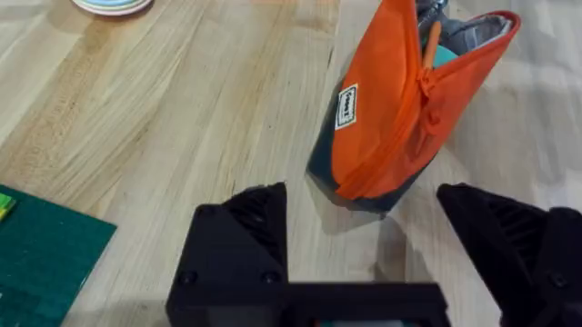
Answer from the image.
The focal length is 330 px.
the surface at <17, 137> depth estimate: 9.9 inches.
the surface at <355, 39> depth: 14.2 inches.
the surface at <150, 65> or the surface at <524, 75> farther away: The surface at <524, 75>.
